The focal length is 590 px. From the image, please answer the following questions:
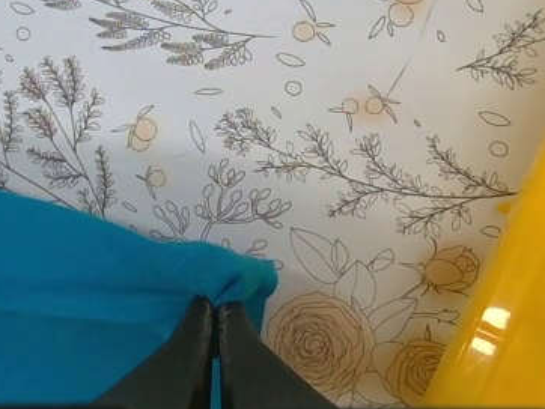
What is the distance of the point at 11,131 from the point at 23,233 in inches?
1.88

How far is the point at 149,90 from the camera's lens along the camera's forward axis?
238 mm

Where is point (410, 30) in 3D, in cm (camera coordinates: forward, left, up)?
(23.2, -5.2, 6.6)

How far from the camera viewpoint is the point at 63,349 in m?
0.221

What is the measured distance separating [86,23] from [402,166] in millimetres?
141

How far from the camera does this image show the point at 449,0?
0.232 m

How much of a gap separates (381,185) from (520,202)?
0.214ft

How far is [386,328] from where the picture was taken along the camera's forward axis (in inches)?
8.70

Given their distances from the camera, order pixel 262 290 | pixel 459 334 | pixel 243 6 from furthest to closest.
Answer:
pixel 243 6, pixel 262 290, pixel 459 334

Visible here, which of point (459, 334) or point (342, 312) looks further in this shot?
point (342, 312)

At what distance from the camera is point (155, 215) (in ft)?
0.761

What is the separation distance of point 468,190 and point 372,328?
0.203 ft

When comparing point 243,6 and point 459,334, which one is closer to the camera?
point 459,334

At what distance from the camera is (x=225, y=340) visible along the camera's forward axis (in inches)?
4.29

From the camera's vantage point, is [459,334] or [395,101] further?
[395,101]

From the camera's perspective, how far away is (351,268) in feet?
0.736

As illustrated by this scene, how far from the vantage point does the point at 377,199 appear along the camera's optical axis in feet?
0.742

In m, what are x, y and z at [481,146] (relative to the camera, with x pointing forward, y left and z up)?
(0.225, -0.076, 0.021)

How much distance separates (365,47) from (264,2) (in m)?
0.044

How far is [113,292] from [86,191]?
1.75 inches

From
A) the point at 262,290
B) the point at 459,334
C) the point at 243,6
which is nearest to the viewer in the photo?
the point at 459,334

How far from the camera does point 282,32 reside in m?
0.236

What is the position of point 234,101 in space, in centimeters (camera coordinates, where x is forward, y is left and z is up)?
(23.4, 1.5, 4.0)
